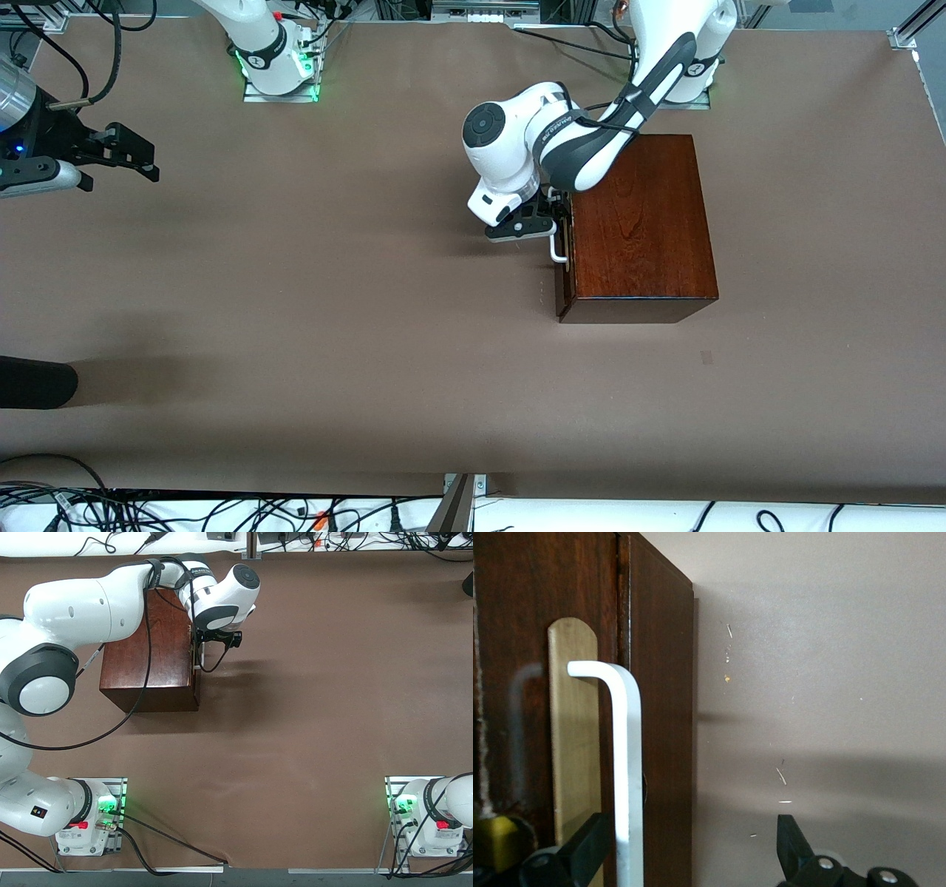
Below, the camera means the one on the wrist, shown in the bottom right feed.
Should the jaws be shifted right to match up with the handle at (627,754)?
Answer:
no
